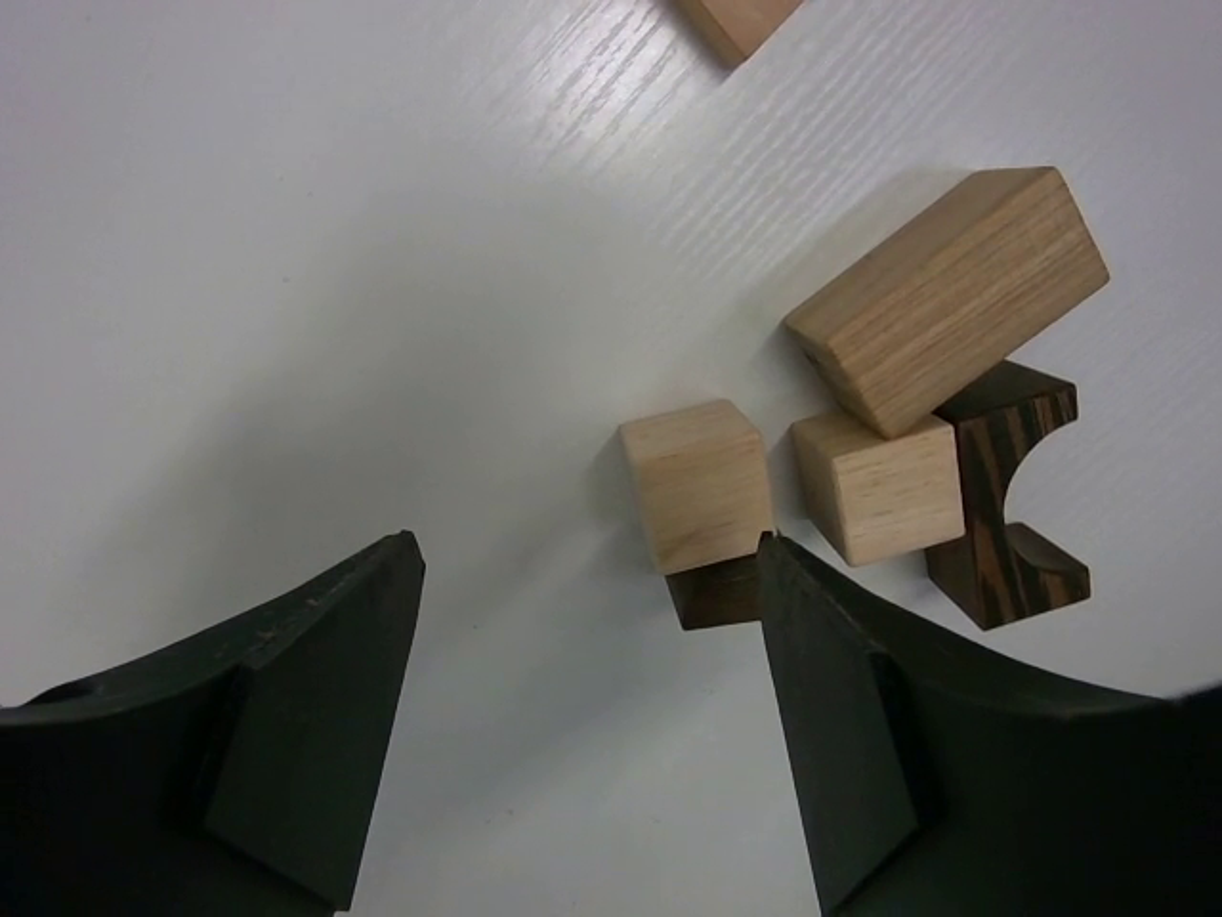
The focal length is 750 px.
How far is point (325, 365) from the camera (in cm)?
17.8
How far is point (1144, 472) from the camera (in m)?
0.210
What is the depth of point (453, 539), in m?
0.196
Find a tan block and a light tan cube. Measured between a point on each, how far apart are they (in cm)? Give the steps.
Tan block: pixel (999, 258), depth ≈ 15.6 cm
Light tan cube: pixel (697, 459), depth ≈ 16.5 cm
Difference across the image ≈ 7.6 cm
Depth difference = 16.5 - 15.6 = 0.9 cm
Straight-line distance = √(difference across the image² + depth difference²) = √(7.6² + 0.9²) = 7.7 cm
